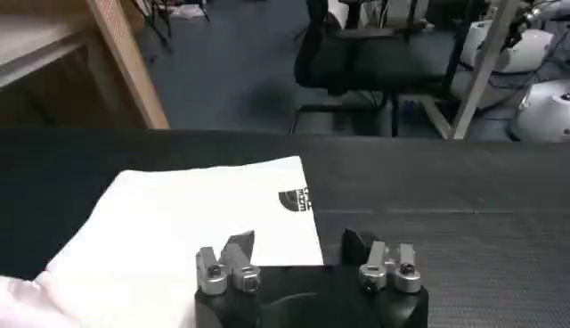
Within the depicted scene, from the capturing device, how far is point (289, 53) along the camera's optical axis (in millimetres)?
2616

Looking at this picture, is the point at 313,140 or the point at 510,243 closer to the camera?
the point at 510,243

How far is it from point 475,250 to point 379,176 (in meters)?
0.14

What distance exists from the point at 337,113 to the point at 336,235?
5.325ft

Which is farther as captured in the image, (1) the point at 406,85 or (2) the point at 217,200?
(1) the point at 406,85

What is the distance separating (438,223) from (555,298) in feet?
0.37

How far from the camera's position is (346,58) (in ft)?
4.29

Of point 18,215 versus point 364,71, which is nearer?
point 18,215

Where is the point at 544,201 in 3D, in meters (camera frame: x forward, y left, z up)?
(0.343, -0.307, -0.041)

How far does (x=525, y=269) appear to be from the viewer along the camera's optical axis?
0.935 ft

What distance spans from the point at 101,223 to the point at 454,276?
0.40m

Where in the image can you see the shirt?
[179, 223]

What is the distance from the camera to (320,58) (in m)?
1.33

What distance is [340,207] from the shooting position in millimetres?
353

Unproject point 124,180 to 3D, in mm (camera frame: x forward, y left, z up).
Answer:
(399, 226, -17)

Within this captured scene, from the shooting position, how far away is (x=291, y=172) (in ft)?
1.31

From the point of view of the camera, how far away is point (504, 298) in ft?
0.87

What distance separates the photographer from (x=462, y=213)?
0.34 metres
